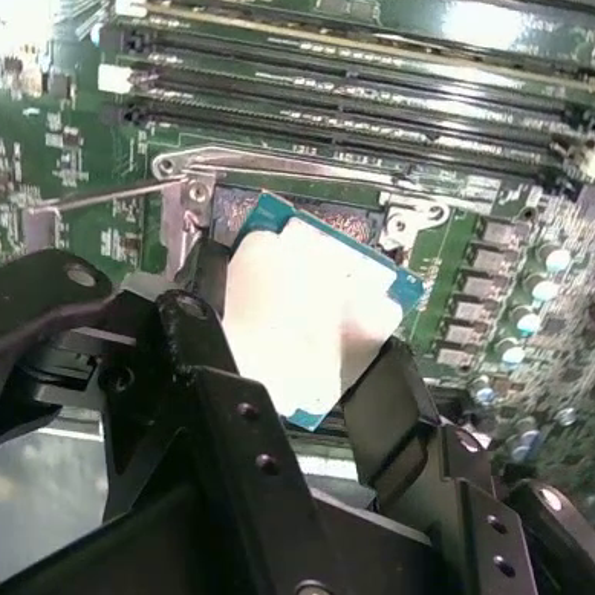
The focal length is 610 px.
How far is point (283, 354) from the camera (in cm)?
15.0
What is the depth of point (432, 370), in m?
0.25
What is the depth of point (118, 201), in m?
0.21
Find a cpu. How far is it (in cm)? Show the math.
Pixel: (305, 314)
Opposite edges: (227, 266), (371, 362)
Size in pixels = sqrt((371 - 227)**2 + (362 - 266)**2) = 173 px
Real size ~ 4.3 cm
Depth = focal length * real size / size in pixels = 610 * 4.3 / 173 = 15.2 cm
